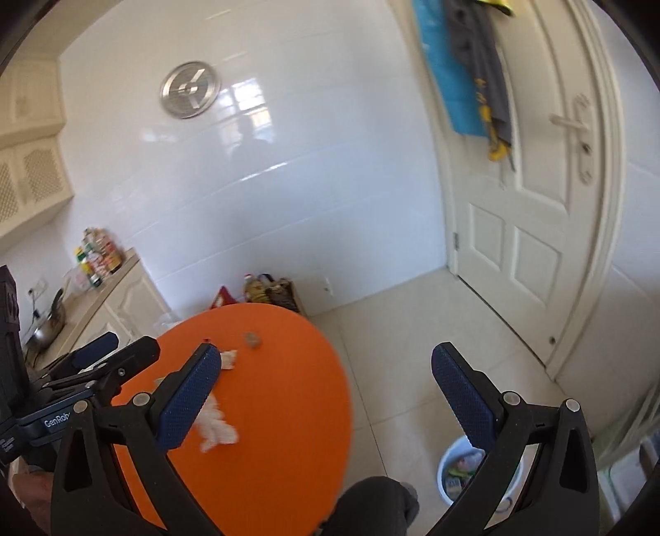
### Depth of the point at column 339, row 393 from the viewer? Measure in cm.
30.8 centimeters.

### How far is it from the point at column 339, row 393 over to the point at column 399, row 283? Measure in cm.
130.7 centimeters.

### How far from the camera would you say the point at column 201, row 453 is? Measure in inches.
10.3 inches.

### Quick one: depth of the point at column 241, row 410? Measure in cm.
31.9 centimeters.

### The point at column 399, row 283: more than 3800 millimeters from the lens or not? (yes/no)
No.

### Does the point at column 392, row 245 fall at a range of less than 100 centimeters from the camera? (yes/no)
No.

